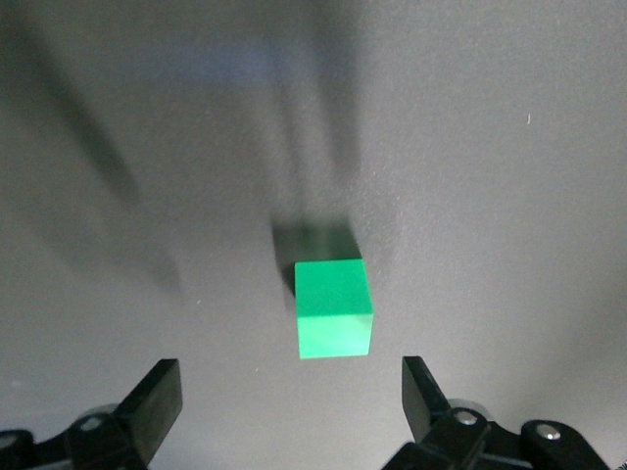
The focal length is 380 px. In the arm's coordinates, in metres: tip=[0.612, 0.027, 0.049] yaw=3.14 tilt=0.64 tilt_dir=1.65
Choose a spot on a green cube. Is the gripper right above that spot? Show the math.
Green cube: pixel (334, 304)
Where the gripper would land: (290, 288)
Gap right in the image ~ 0.021 m
Gap up in the image ~ 0.017 m, after correcting for the viewing angle (in raw pixels, the point is below the landing spot)
Image right, in the arm's axes = (cos(yaw), sin(yaw)) = (cos(3.14), sin(3.14)) = (-1.000, 0.002)
Image up, in the arm's axes = (-sin(yaw), cos(yaw)) = (-0.002, -1.000)
Move = gap right * image right + gap up * image up = 0.021 * (-1.000, 0.002) + 0.017 * (-0.002, -1.000) = (-0.021, -0.017) m
New position = tip + move = (0.612, 0.027) + (-0.021, -0.017) = (0.591, 0.010) m
Distance to move = sqrt((-0.021)**2 + (-0.017)**2) = 0.027 m
Lined up (within 0.02 m)? 0.027 >= 0.02, so no
